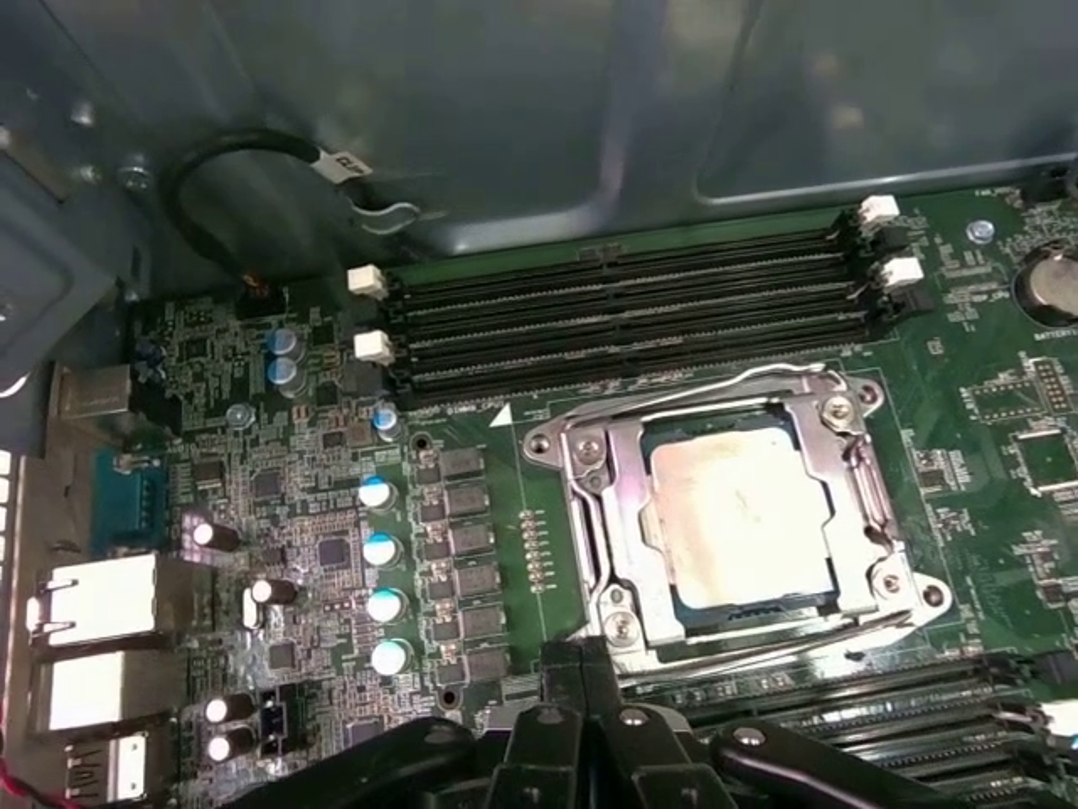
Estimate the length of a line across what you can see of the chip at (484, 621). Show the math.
True span: about 1.1 cm
Endpoints: (461, 625), (505, 618)
Span in the image = sqrt((505 - 461)^2 + (625 - 618)^2) = 45 px
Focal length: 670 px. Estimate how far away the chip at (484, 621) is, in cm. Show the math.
Depth = focal length * true span / span in the image = 670 * 1.1 / 45 = 16.4 cm
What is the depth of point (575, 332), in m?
0.193
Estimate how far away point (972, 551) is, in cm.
17.6
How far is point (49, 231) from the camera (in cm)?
12.9
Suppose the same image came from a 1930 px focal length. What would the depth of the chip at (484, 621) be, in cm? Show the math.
Depth = focal length * true span / span in the image = 1930 * 1.1 / 45 = 47.2 cm
